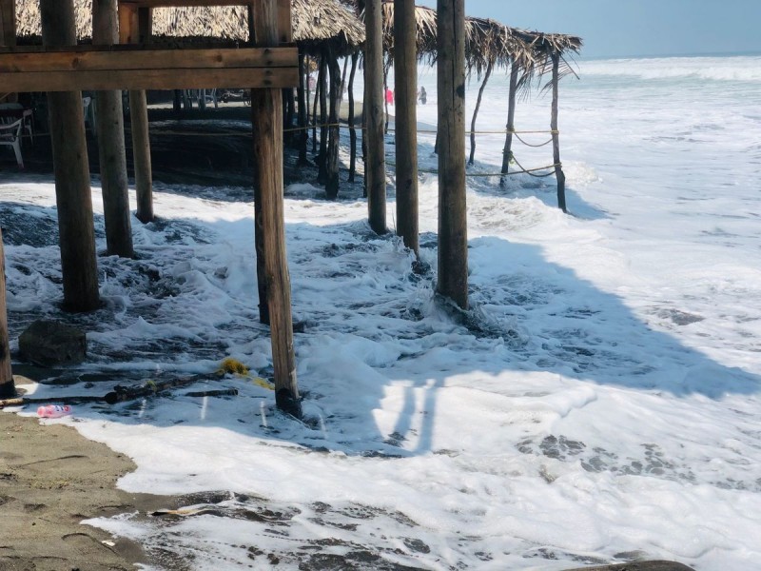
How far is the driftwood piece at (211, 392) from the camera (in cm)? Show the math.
Edge pixels: (184, 395), (238, 391)
Real span ≈ 34.4 cm
Span in pixels = √((238 − 184)² + (395 − 391)²) = 54 px
Focal length ≈ 910 px
Distance = focal length × real span / span in pixels = 910 × 34.4 / 54 = 579.7 cm
